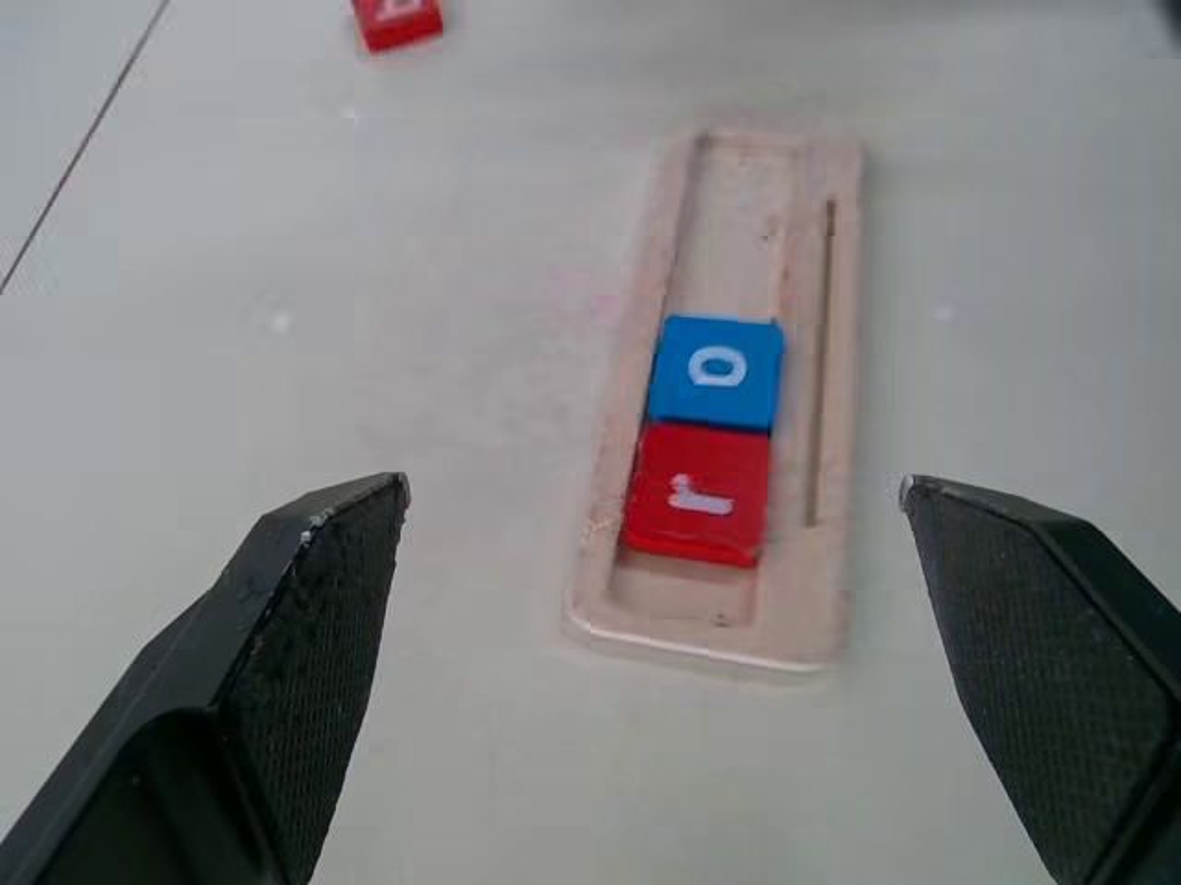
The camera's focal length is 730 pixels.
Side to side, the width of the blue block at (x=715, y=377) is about 3.1 cm.
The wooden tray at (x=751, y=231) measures 6.1 cm across.
